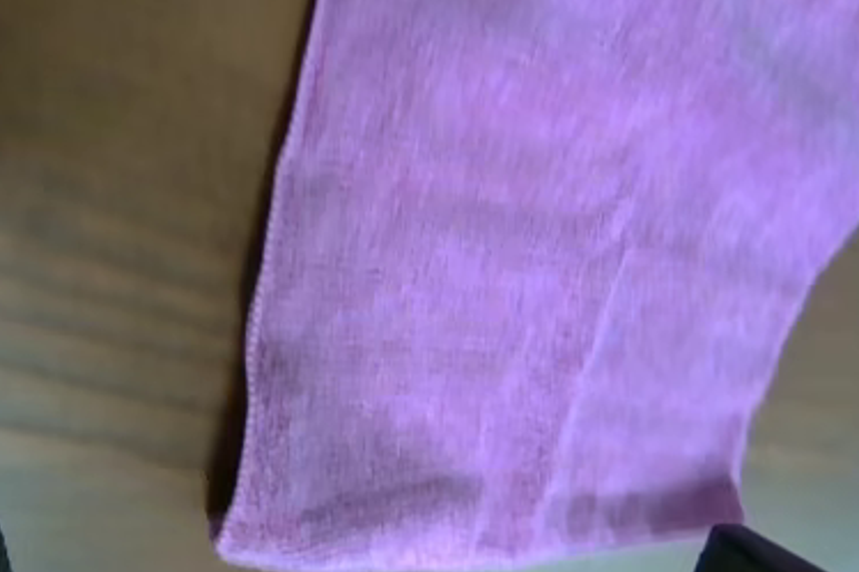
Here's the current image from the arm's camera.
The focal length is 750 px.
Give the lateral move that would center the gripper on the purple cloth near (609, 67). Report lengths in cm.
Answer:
Right by 9.1 cm
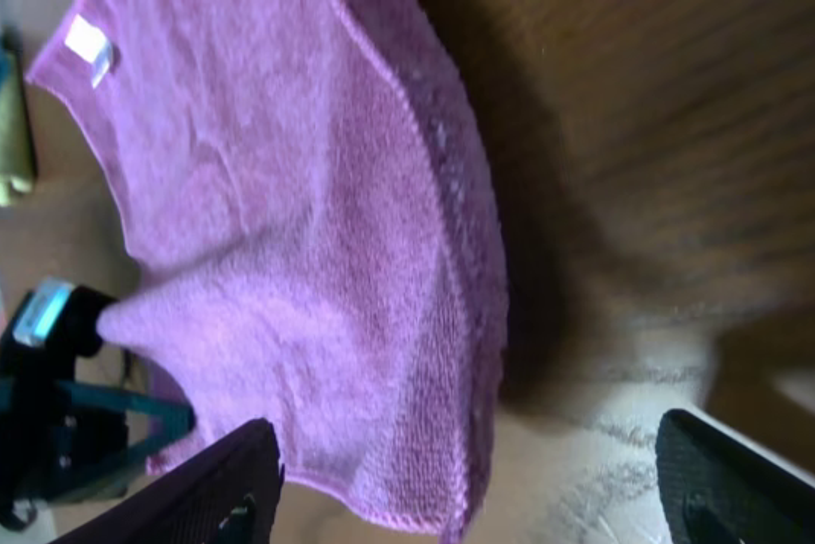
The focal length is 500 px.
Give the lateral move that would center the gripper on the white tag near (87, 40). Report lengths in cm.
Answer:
Left by 21.3 cm
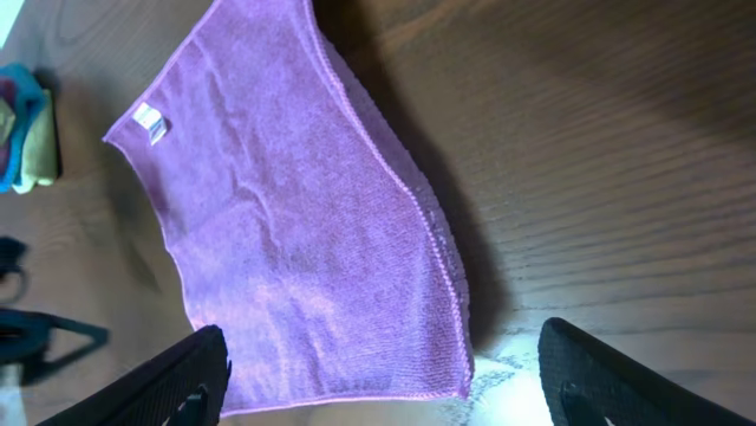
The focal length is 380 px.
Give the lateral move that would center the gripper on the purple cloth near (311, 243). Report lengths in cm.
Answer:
Left by 4.4 cm
